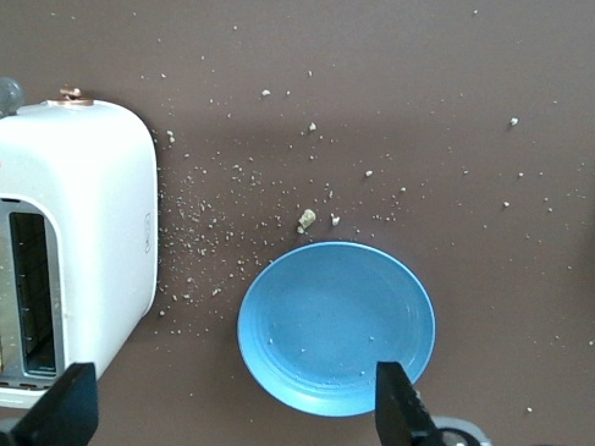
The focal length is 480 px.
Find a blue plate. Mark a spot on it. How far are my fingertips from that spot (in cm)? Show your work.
Where the fingertips would meet: pixel (238, 372), depth ≈ 16.4 cm
Blue plate: pixel (337, 321), depth ≈ 49.5 cm
Ahead = object depth - fingertip depth = 49.5 - 16.4 = 33.1 cm
Right of the fingertips ≈ 8.3 cm
Down from the fingertips ≈ 7.2 cm
Total distance = √(ahead² + right² + down²) = √(33.1² + 8.3² + 7.2²) = 34.9 cm
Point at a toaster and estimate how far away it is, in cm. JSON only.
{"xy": [93, 212], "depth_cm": 33.0}
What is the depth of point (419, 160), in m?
0.45
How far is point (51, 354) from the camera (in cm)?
36.3
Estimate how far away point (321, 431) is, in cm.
53.8
